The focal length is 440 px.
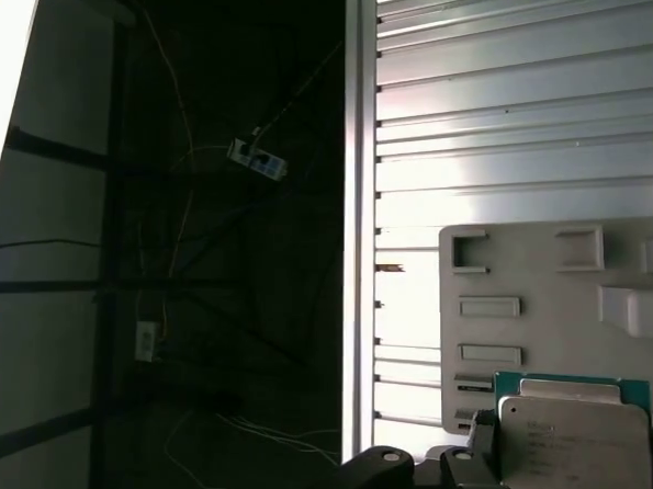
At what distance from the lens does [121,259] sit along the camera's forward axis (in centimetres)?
157.1

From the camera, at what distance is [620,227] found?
324mm

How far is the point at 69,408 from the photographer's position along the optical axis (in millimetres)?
1572

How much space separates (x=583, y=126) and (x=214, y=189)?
4.218ft

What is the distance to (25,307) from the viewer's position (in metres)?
1.42

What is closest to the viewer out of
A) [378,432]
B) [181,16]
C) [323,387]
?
[378,432]

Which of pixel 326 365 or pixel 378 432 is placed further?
pixel 326 365

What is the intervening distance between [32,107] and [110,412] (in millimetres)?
1066

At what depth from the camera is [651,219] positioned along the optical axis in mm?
319

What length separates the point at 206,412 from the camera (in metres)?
1.43

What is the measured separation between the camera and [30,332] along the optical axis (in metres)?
1.43

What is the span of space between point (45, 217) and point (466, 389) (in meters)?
1.59

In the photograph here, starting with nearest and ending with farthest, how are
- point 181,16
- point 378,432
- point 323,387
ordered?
point 378,432
point 323,387
point 181,16

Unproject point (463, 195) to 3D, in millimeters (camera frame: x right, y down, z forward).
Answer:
(114, -40, 360)

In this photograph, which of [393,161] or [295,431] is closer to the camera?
[393,161]

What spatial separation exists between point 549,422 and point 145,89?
1754 mm

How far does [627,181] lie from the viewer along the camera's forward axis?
32.6cm

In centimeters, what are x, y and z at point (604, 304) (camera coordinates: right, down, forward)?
(19.5, 4.2, 29.8)

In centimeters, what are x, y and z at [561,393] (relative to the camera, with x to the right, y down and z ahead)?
(8.3, 5.2, 14.9)

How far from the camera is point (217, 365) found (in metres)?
1.43

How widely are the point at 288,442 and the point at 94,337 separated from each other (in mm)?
857

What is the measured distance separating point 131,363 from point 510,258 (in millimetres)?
1506

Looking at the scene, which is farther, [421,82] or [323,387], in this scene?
[323,387]
